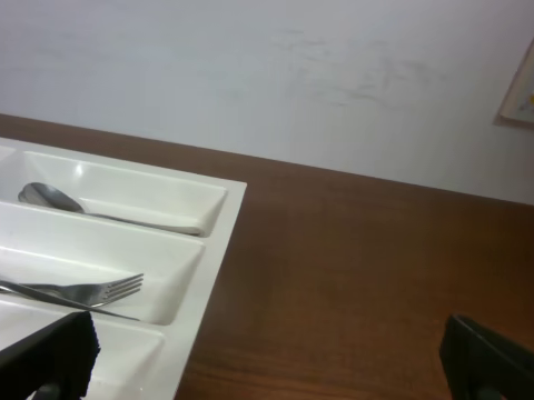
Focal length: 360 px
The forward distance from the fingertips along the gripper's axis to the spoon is 294 millimetres.
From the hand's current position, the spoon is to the left.
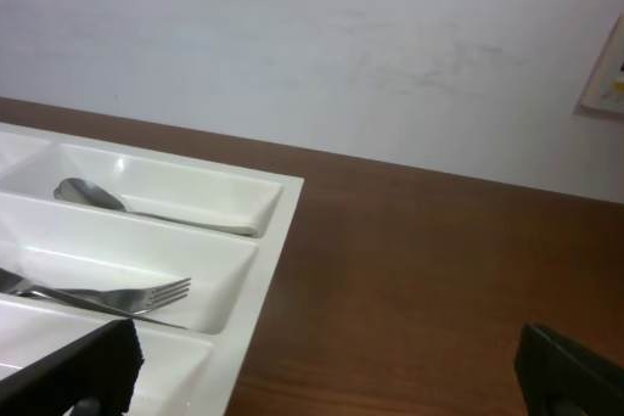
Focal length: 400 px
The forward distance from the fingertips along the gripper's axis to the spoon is 294 millimetres.
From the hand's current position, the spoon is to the left.
